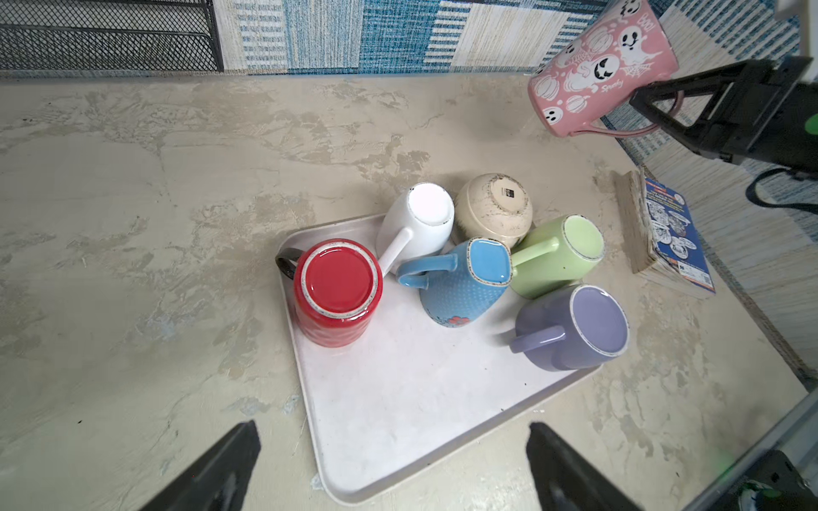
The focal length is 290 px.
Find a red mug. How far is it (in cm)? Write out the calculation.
Pixel: (336, 277)
Edge pixels: (295, 303), (381, 273)
Size in pixels = sqrt((381 - 295)^2 + (303 - 273)^2) = 91 px
True size: about 7.8 cm
Distance = focal length * true size / size in pixels = 290 * 7.8 / 91 = 24.9 cm
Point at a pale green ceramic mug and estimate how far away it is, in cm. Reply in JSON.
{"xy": [560, 249], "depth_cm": 32.1}
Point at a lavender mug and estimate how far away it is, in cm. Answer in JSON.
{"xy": [572, 325], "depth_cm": 28.8}
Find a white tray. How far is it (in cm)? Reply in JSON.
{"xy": [404, 394], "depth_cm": 30.8}
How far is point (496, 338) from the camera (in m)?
0.355
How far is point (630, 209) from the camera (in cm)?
49.9
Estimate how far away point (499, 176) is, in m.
0.348
